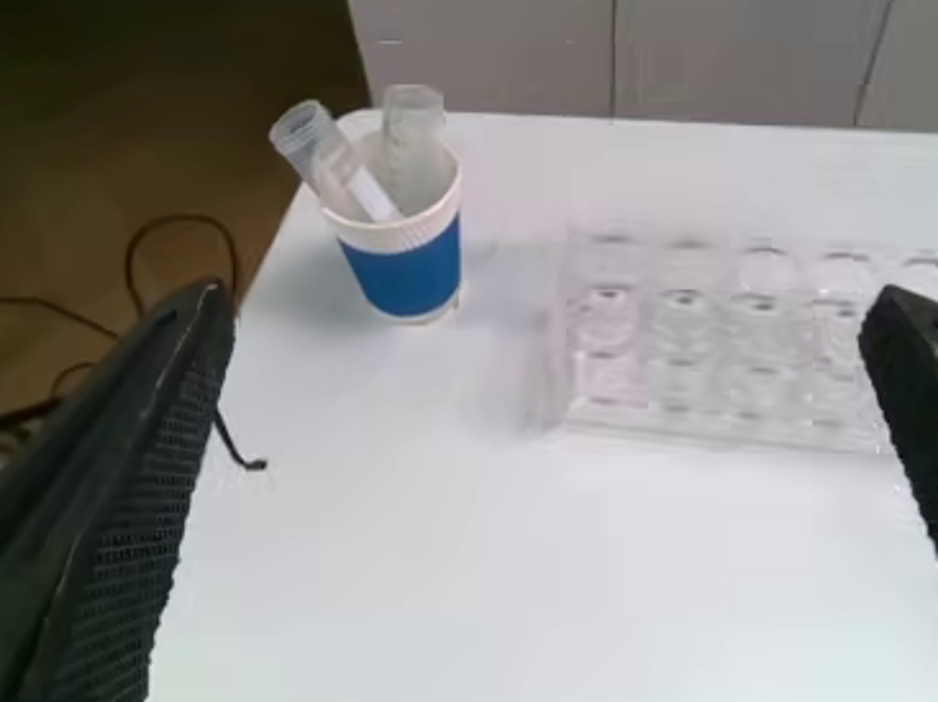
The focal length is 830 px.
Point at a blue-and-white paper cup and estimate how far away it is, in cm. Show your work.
Location: (401, 252)
Edge pixels: (353, 273), (460, 229)
Apparent size = √((460 − 353)² + (273 − 229)²) = 116 px
Real size ≈ 6.3 cm
Depth = focal length × real size ÷ apparent size = 830 × 6.3 ÷ 116 = 45.1 cm
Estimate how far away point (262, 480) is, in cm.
43.5
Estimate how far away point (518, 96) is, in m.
1.391
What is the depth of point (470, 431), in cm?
43.8
